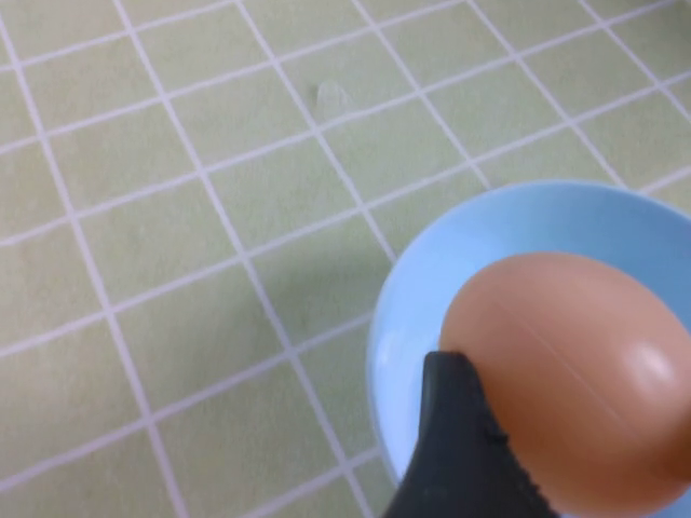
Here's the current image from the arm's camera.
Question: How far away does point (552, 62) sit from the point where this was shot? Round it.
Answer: Point (552, 62) is at a depth of 29 centimeters.

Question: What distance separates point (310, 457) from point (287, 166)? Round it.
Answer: The segment joining point (310, 457) and point (287, 166) has a length of 11 centimeters.

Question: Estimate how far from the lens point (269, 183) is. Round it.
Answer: In camera coordinates, point (269, 183) has a depth of 25 centimeters.

